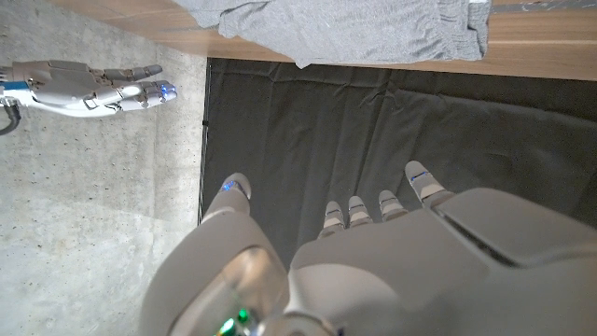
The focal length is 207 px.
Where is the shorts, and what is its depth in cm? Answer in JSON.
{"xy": [355, 29], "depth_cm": 34.9}
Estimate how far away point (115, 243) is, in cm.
95.8
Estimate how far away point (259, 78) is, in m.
0.779
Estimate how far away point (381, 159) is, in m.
0.580
